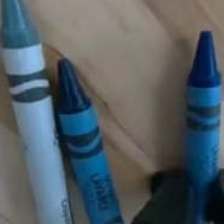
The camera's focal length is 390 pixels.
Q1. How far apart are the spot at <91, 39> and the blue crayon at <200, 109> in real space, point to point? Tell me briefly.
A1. Best guess: 3.0 centimetres.

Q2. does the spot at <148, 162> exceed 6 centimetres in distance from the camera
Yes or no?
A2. yes

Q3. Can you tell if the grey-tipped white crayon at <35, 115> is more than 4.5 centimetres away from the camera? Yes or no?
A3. yes

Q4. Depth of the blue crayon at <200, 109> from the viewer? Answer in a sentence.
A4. The depth is 9.0 centimetres.

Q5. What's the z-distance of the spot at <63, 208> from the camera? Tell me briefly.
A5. Around 10.0 centimetres.

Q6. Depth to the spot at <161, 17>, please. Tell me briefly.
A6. Roughly 8.9 centimetres.

